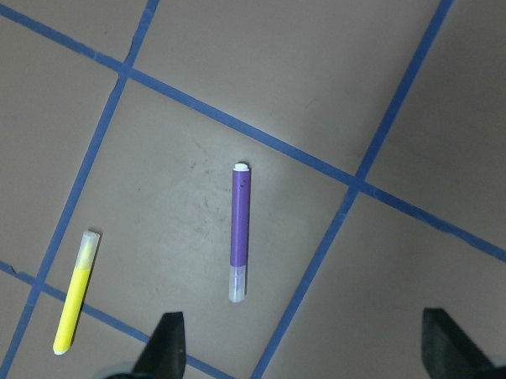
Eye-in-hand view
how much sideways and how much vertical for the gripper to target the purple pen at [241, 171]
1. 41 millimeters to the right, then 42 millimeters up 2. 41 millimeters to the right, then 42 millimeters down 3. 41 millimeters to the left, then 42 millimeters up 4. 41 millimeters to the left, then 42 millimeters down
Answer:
3. 41 millimeters to the left, then 42 millimeters up
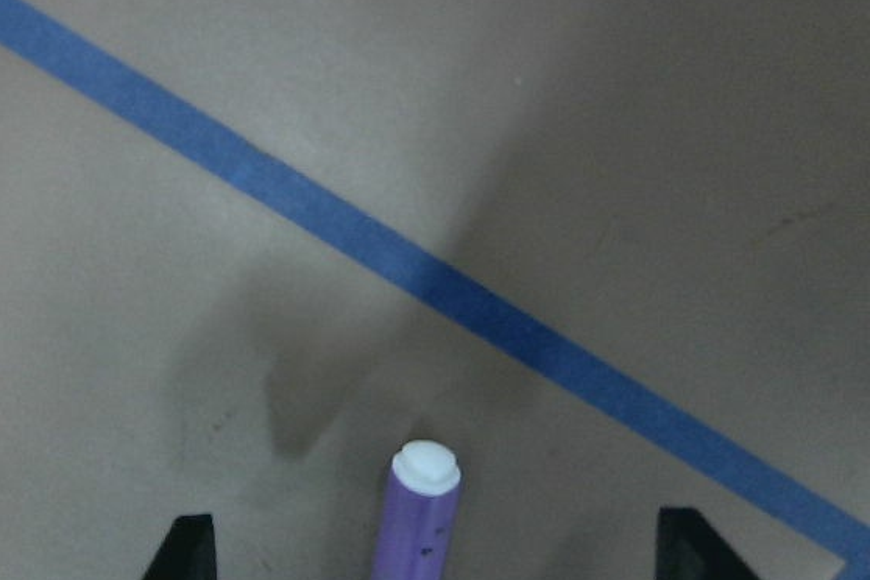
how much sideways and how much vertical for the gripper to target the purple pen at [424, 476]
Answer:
2 millimeters to the left, then 13 millimeters up
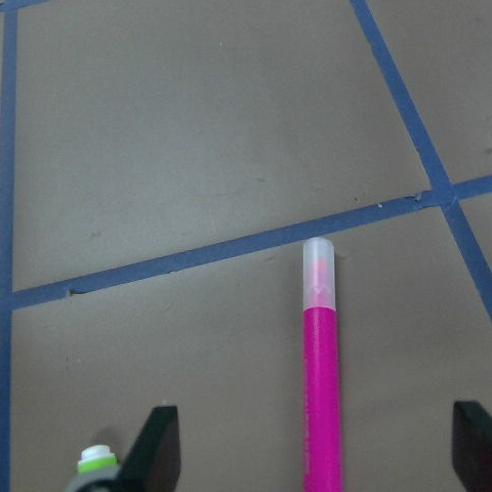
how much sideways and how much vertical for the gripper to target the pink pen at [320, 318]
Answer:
8 millimeters to the right, then 18 millimeters up
